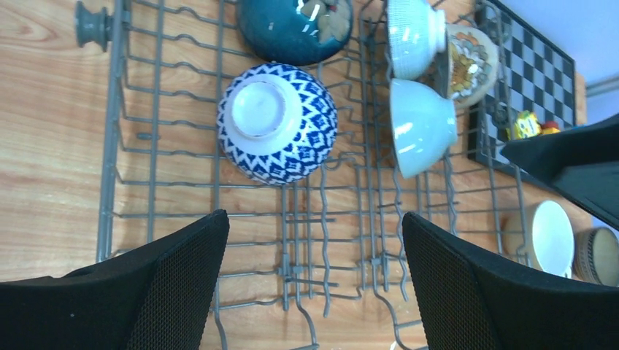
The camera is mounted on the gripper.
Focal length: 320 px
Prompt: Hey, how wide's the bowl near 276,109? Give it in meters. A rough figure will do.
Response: 0.11 metres or so.

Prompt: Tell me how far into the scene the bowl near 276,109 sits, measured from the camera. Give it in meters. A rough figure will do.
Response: 0.25 metres.

